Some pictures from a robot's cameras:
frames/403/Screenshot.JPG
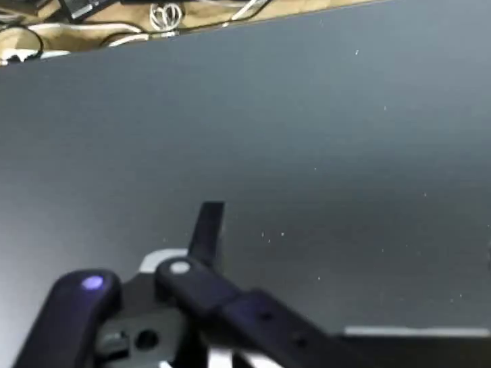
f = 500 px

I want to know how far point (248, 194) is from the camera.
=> About 494 mm.
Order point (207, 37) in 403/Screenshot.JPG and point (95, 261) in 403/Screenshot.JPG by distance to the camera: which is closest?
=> Point (207, 37) in 403/Screenshot.JPG is the nearer one.
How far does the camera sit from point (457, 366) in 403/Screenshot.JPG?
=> Roughly 87 mm.
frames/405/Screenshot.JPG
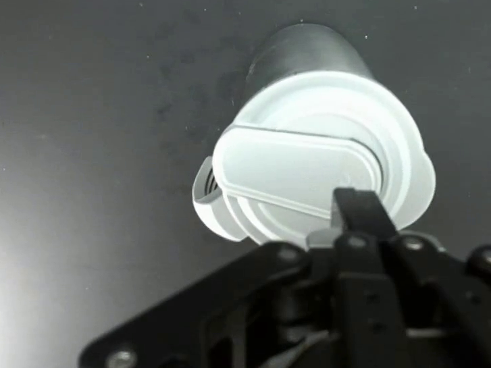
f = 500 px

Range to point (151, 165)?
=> The depth is 475 mm.
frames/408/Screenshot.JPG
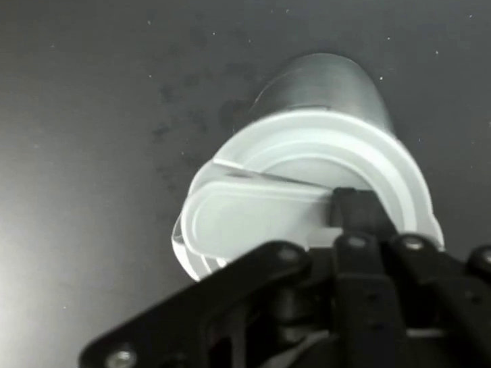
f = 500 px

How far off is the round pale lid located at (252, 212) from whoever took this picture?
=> Around 179 mm.
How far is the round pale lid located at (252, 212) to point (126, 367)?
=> That's roughly 98 mm.
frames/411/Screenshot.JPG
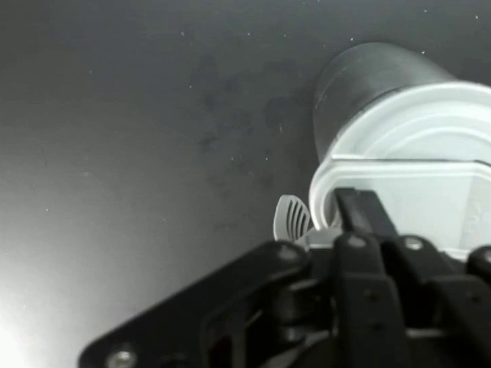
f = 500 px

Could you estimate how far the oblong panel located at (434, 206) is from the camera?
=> About 181 mm.
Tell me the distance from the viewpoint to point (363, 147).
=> 178 mm, roughly.
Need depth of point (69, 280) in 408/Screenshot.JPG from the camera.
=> About 499 mm.
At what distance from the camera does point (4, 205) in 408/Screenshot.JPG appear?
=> 482 mm from the camera.
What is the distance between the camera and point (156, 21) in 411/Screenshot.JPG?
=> Roughly 402 mm from the viewpoint.
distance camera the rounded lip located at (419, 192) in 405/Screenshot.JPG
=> The rounded lip located at (419, 192) in 405/Screenshot.JPG sits about 190 mm away.
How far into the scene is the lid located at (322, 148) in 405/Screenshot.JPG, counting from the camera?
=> It's 184 mm away.
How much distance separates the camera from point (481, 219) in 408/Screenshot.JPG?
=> About 413 mm from the camera.
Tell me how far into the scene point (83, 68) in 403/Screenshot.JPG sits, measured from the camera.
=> The camera is 482 mm from point (83, 68) in 403/Screenshot.JPG.
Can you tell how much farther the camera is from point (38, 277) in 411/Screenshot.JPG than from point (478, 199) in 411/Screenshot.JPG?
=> 318 mm, approximately.
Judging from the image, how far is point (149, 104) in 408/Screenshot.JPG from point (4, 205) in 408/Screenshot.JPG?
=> I get 180 mm.
